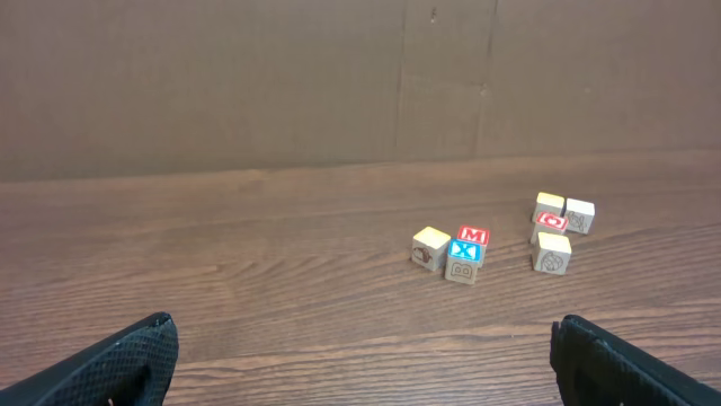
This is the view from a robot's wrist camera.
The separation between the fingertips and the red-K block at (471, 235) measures 31.9 centimetres.
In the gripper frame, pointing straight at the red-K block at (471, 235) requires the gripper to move down.
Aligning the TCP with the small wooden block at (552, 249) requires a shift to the right.
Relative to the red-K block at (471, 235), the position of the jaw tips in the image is lower.
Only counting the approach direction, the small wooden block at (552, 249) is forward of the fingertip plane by 24.2 centimetres.
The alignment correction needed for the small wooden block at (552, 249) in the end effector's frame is 19.3 centimetres right and 13.2 centimetres down.
